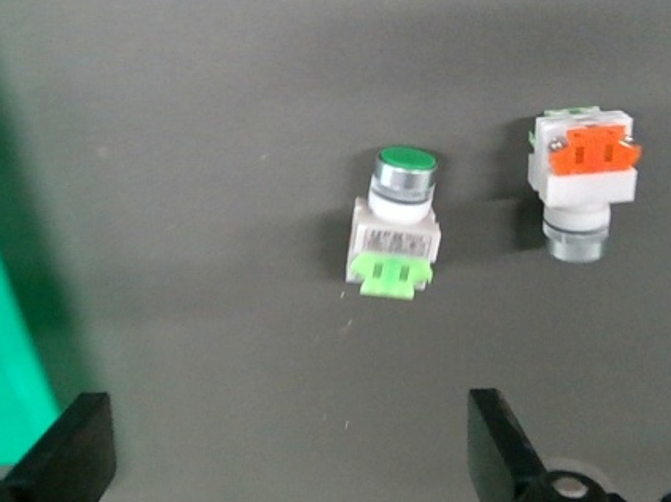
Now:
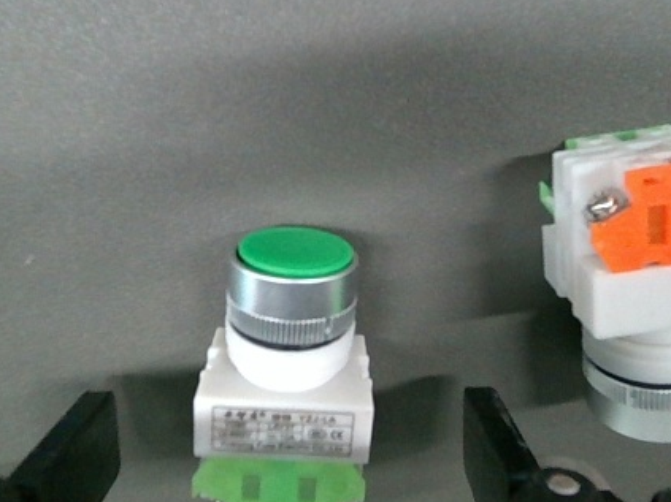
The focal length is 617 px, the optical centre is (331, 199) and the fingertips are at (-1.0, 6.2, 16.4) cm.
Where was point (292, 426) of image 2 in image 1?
[402, 240]
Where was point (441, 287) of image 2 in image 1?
[474, 182]
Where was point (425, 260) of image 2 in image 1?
[467, 167]
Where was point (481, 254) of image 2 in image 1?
[496, 166]
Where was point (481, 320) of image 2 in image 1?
[493, 201]
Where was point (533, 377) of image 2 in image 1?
[516, 233]
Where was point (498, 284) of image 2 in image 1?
[504, 182]
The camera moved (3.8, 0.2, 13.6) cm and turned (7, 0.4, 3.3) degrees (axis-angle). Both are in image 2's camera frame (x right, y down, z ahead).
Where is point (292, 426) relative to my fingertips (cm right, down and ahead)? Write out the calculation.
Same point in image 1: (402, 240)
Lens distortion: small
Without the rotation = (402, 240) rotated by (-7, -0.4, -3.3) degrees = (403, 312)
Parallax in y = 312 - 426 = -114 px
Pixels from centre = 312 - 199 = 113 px
Depth = (focal length * move down - pixels from centre * move ahead) / parallax = (617 * 0.2 - 113 * 13.6) / (-114) = (123.4 - 1536.8) / (-114) = -1413.4 / (-114) = 12.4 cm
Right of the camera = (x - centre x) * depth / focal length = (292 - 331) * 12.4 / 617 = -0.8 cm
Down from the camera = (y - centre y) * depth / focal length = (426 - 199) * 12.4 / 617 = 4.6 cm
Offset = (right, down, depth) - fingertips = (-0.8, 4.6, 12.4) - (-1.0, 6.2, 16.4) = (0.2, -1.6, -4.0) cm
Between the fingers? no
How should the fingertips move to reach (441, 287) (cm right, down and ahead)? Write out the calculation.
Same point in image 1: (474, 182)
Lens distortion: small
Without the rotation = (474, 182) rotated by (-7, -0.4, -3.3) degrees = (471, 249)
Parallax in y = 249 - 287 = -38 px
Pixels from centre = 249 - 199 = 50 px
Depth = (focal length * move down - pixels from centre * move ahead) / parallax = (617 * 0.2 - 50 * 13.6) / (-38) = (123.4 - 680) / (-38) = -556.6 / (-38) = 14.6 cm
Right of the camera = (x - centre x) * depth / focal length = (441 - 331) * 14.6 / 617 = 2.6 cm
Down from the camera = (y - centre y) * depth / focal length = (287 - 199) * 14.6 / 617 = 2.1 cm
Offset = (right, down, depth) - fingertips = (2.6, 2.1, 14.6) - (-1.0, 6.2, 16.4) = (3.6, -4.1, -1.8) cm
Between the fingers? no
